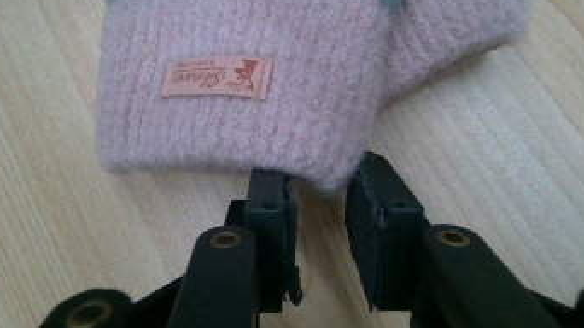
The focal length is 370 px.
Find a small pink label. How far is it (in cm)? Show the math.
Location: (233, 76)
Opposite edges: (216, 94), (217, 56)
Apparent size = sqrt((217 - 216)^2 + (94 - 56)^2) = 38 px
True size: about 1.1 cm
Distance = focal length * true size / apparent size = 370 * 1.1 / 38 = 10.7 cm
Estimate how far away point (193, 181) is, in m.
0.123
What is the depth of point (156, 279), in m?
0.121
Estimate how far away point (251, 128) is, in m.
0.099
